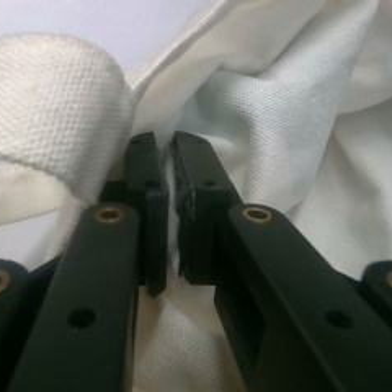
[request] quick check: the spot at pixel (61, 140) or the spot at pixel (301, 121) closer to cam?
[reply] The spot at pixel (61, 140).
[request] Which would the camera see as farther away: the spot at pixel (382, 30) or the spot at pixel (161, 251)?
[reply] The spot at pixel (382, 30).
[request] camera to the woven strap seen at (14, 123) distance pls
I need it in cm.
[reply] Roughly 7.2cm.
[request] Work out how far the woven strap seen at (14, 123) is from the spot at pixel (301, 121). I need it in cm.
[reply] Roughly 9.9cm.
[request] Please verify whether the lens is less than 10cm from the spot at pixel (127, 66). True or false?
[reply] False.
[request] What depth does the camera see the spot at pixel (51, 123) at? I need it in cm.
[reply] Roughly 7.5cm.
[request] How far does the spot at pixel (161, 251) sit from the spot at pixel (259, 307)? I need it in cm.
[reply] Roughly 2.9cm.
